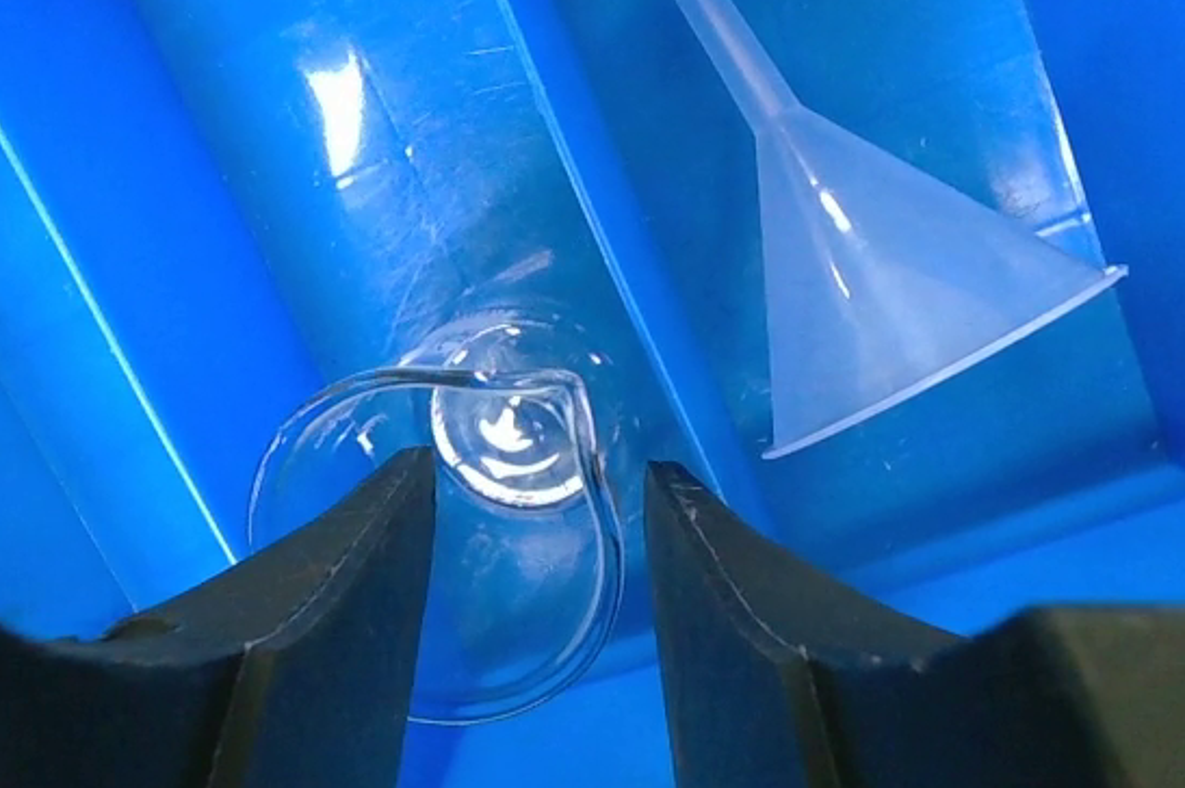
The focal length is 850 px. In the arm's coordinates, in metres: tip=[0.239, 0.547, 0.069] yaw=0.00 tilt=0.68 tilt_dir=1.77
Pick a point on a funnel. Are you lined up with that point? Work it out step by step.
Funnel: pixel (902, 282)
Going straight down, the gripper lands at: (560, 431)
Gap right in the picture: about 0.066 m
Gap up in the picture: about 0.032 m
Picture right, in the arm's axes = (cos(yaw), sin(yaw)) = (cos(0.00), sin(0.00)) = (1.000, 0.000)
Picture up, in the arm's axes = (-sin(yaw), cos(yaw)) = (0.000, 1.000)
Move = gap right * picture right + gap up * picture up = 0.066 * (1.000, 0.000) + 0.032 * (0.000, 1.000) = (0.066, 0.032) m
Goal = tip + move = (0.239, 0.547) + (0.066, 0.032) = (0.305, 0.579) m
Distance to move = sqrt(0.066^2 + 0.032^2) = 0.073 m
Lined up (within 0.02 m)? 0.073 >= 0.02, so no
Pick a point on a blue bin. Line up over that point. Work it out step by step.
Blue bin: pixel (209, 124)
Going straight down, the gripper lands at: (560, 431)
Gap right in the picture: about -0.079 m
Gap up in the picture: about 0.063 m
Picture right, in the arm's axes = (cos(yaw), sin(yaw)) = (cos(0.00), sin(0.00)) = (1.000, 0.000)
Picture up, in the arm's axes = (-sin(yaw), cos(yaw)) = (0.000, 1.000)
Move = gap right * picture right + gap up * picture up = -0.079 * (1.000, 0.000) + 0.063 * (0.000, 1.000) = (-0.079, 0.063) m
Goal = tip + move = (0.239, 0.547) + (-0.079, 0.063) = (0.160, 0.610) m
Distance to move = sqrt((-0.079)^2 + 0.063^2) = 0.101 m
Lined up already (within 0.02 m)? 0.101 >= 0.02, so no
